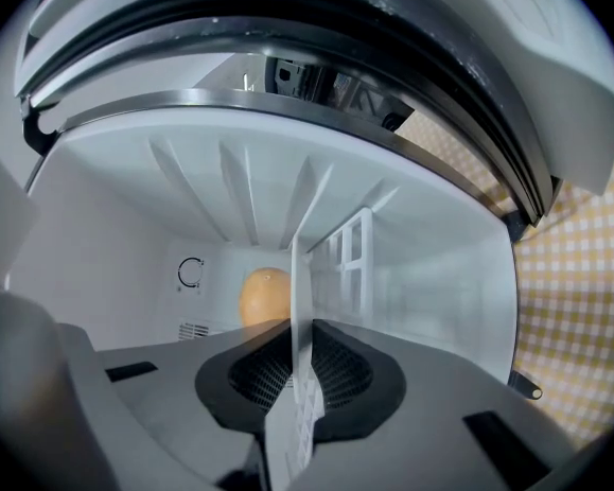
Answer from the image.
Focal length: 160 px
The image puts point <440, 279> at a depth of 8 in.
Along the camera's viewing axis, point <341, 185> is 3 in out.
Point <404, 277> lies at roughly 10 in from the camera.
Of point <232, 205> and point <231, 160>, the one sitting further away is point <232, 205>.
